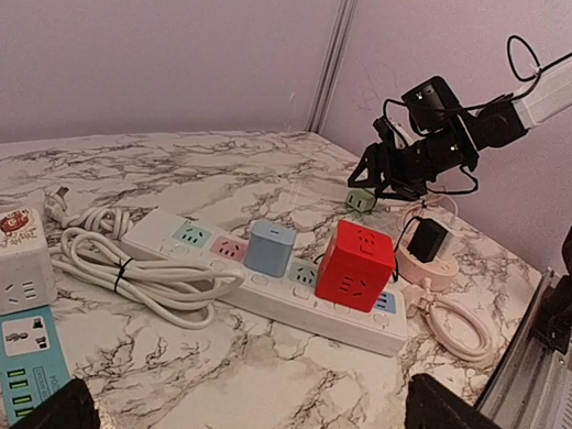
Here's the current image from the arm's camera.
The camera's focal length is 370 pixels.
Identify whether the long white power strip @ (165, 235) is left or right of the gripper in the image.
left

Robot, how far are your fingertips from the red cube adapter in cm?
24.6

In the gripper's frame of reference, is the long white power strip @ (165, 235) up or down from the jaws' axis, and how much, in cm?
9.5 down

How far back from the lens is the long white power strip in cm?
37.8

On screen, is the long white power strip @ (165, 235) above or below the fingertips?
above

